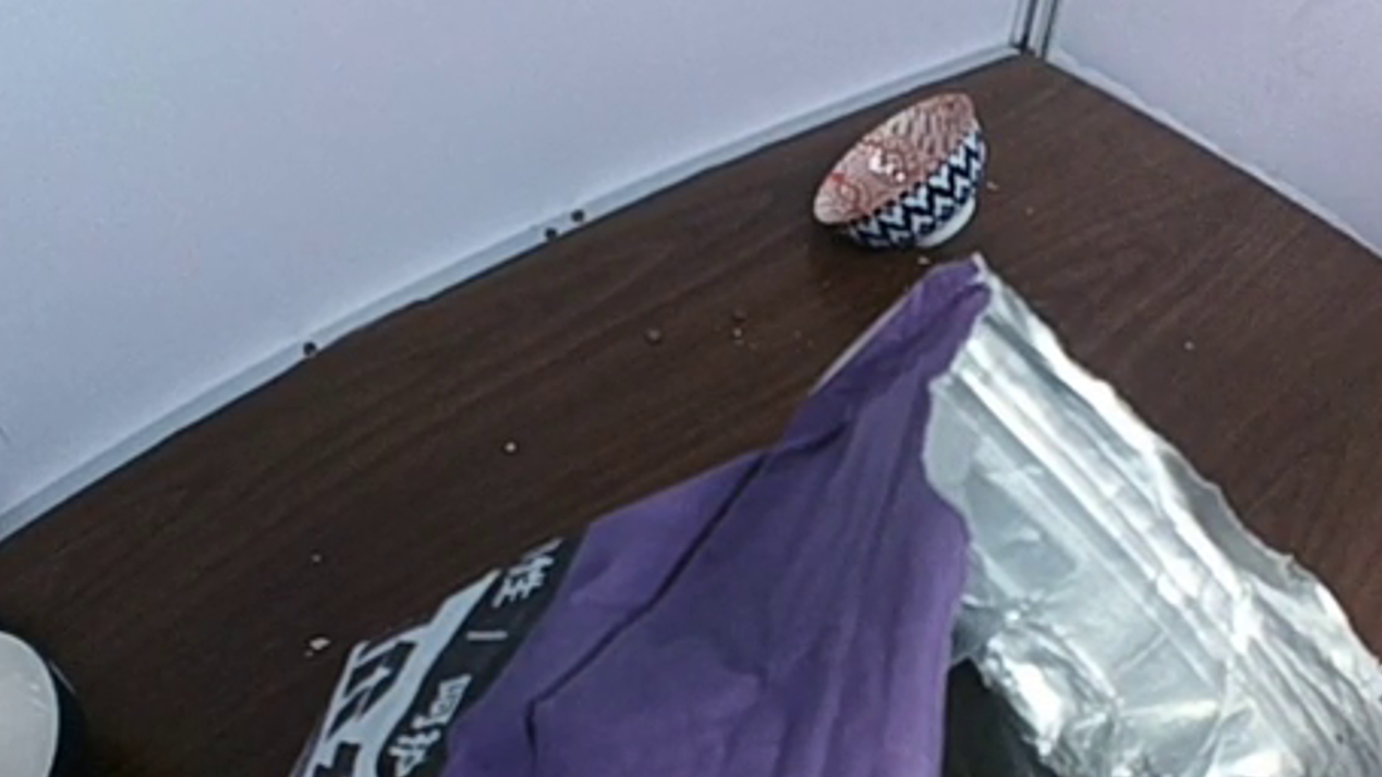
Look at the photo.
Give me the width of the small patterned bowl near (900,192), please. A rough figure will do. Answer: 10cm
